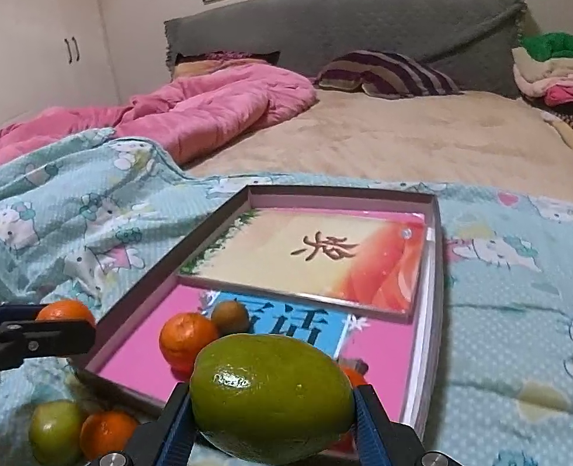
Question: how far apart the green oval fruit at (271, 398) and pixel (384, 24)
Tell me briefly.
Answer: Best guess: 2.06 m.

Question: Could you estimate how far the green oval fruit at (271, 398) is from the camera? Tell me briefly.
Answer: Looks like 0.09 m.

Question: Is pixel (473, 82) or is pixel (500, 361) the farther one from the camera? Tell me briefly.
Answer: That would be pixel (473, 82).

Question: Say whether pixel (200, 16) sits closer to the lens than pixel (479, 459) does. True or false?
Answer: False.

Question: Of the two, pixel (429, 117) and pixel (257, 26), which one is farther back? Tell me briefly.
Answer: The more distant is pixel (257, 26).

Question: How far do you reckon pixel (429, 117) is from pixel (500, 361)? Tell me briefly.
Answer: They're about 0.88 m apart.

